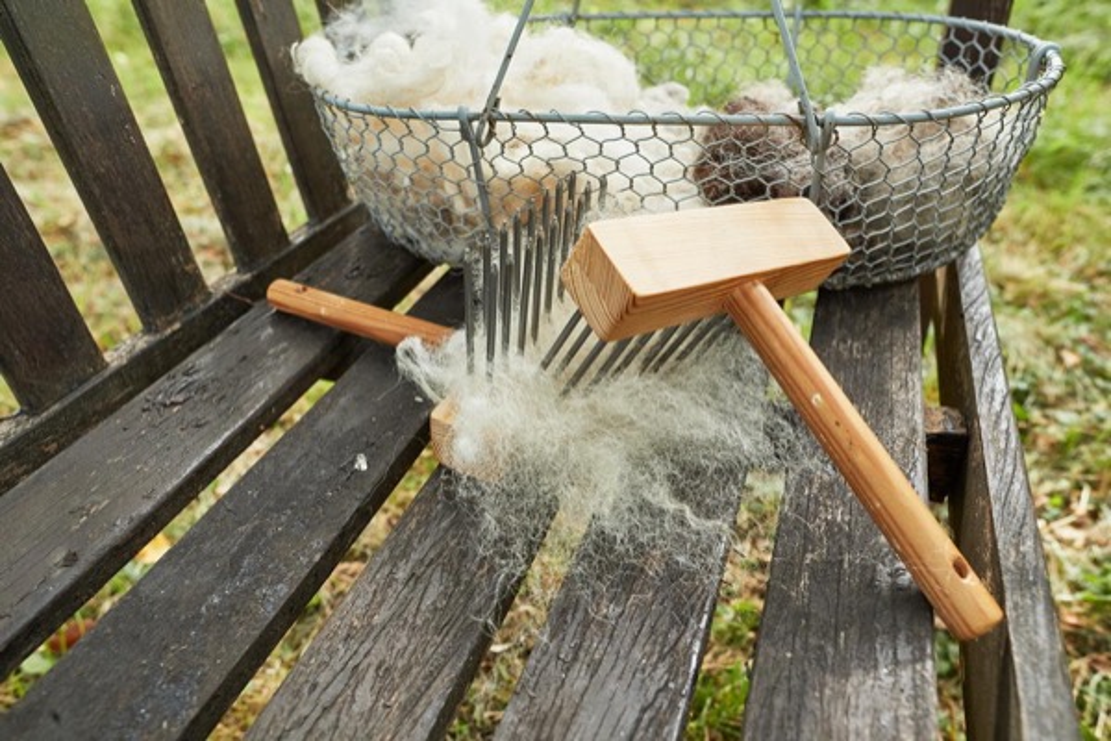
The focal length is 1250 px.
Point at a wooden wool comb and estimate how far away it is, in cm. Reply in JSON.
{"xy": [748, 291], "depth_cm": 68.7}
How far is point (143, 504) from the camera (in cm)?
77.5
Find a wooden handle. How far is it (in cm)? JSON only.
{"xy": [867, 467], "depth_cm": 66.8}
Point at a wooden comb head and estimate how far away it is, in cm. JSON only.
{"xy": [697, 262], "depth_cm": 65.8}
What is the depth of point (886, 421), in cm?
82.5
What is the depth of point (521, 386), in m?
0.771
